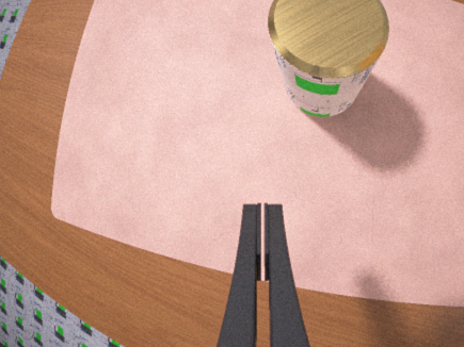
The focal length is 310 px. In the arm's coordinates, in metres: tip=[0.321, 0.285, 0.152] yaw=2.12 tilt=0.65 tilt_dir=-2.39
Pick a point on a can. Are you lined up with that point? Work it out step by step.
Can: at (326, 39)
Where the gripper would land if lowered vertically: (288, 192)
Offset right in the image ≈ 0.028 m
Offset up in the image ≈ 0.085 m
Image right, in the arm's axes = (cos(yaw), sin(yaw)) = (cos(2.12), sin(2.12)) = (-0.522, 0.853)
Image up, in the arm's axes = (-sin(yaw), cos(yaw)) = (-0.853, -0.522)
Move = offset right × image right + offset up × image up = 0.028 × (-0.522, 0.853) + 0.085 × (-0.853, -0.522) = (-0.087, -0.020) m
Goal = tip + move = (0.321, 0.285) + (-0.087, -0.020) = (0.234, 0.265) m
Distance to move = √((-0.087)² + (-0.020)²) = 0.089 m
Lined up (within 0.02 m)? 0.089 ≥ 0.02, so no
